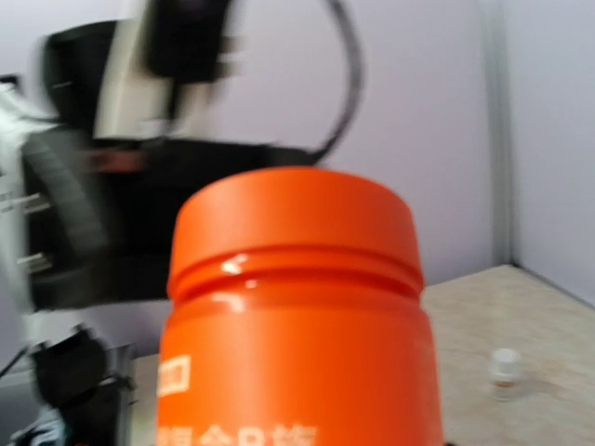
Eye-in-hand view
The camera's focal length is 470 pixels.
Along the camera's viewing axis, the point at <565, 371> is 0.55 meters out.
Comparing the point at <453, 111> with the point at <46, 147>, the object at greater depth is the point at <453, 111>.
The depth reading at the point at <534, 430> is 0.47 meters.
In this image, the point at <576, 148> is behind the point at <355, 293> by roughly 0.62 meters.
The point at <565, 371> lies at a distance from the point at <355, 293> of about 0.61 meters.
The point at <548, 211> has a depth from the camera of 0.79 meters.
